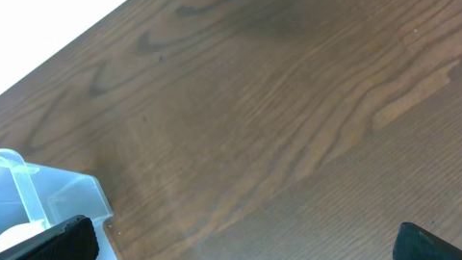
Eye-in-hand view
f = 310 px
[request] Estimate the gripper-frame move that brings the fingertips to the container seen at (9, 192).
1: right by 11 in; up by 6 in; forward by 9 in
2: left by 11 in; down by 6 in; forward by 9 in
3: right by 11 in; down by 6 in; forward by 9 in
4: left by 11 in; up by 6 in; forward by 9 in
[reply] 2
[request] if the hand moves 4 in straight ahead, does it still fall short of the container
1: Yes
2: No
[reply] 1
